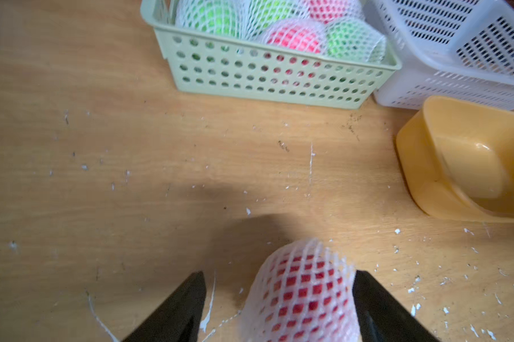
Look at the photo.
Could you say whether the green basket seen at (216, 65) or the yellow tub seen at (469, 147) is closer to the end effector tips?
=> green basket
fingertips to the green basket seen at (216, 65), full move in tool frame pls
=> left: 65 mm, up: 91 mm and forward: 175 mm
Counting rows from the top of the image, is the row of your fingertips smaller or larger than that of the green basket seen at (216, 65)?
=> larger
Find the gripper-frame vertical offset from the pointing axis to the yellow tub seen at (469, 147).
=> down: 27 mm
